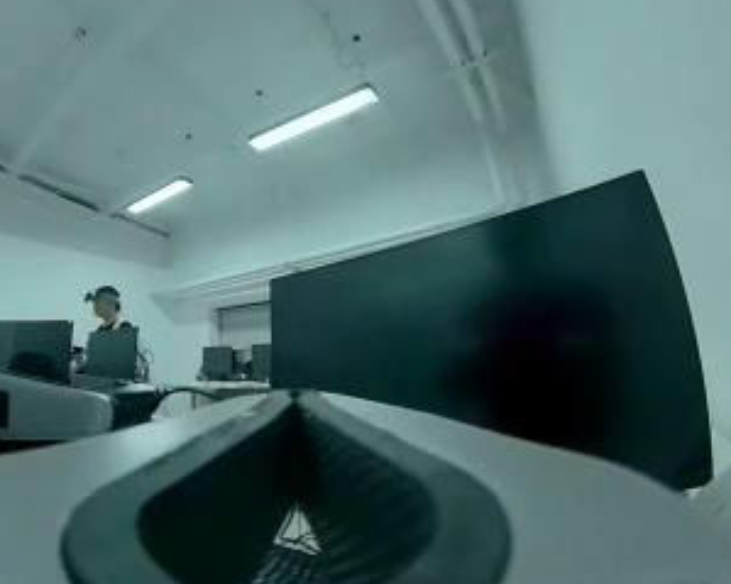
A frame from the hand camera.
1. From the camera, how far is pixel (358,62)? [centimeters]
Close to 281.7cm.
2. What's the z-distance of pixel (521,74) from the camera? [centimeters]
Roughly 258.3cm from the viewpoint.
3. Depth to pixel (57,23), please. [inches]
66.5in from the camera.
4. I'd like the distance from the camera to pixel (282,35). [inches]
About 93.5in.
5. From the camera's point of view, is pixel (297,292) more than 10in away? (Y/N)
Y
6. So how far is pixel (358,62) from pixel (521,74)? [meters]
Around 1.382m.
